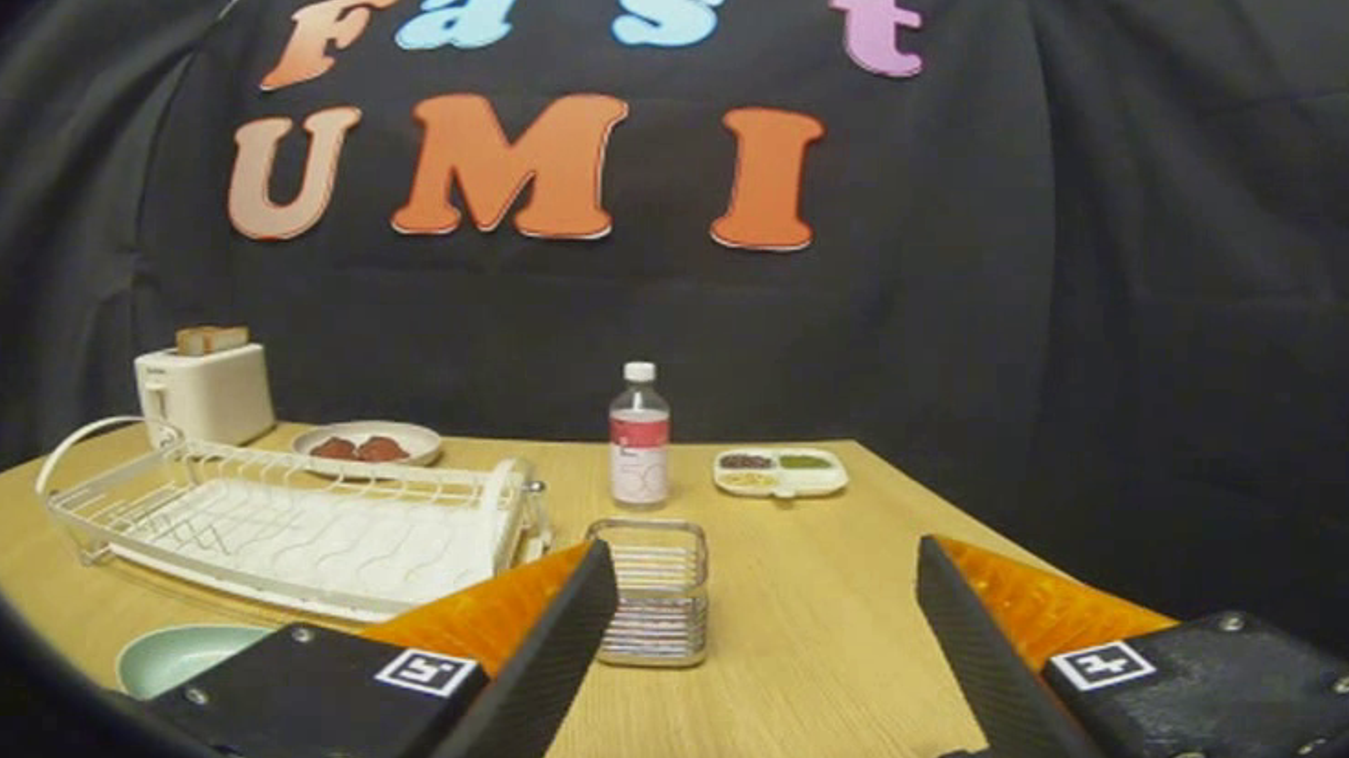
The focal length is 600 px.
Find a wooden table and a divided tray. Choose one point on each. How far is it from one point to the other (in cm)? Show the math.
Wooden table: pixel (806, 724), depth ≈ 27.0 cm
Divided tray: pixel (780, 468), depth ≈ 72.8 cm
Offset in the image plane ≈ 6.7 cm
Depth offset = 72.8 - 27.0 = 45.8 cm
Total distance = sqrt(offset in the image plane^2 + depth offset^2) = sqrt(6.7^2 + 45.8^2) = 46.3 cm
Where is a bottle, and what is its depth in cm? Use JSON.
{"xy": [641, 437], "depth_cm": 57.7}
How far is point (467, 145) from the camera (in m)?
0.80
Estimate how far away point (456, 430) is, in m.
0.82
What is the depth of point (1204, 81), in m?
0.62
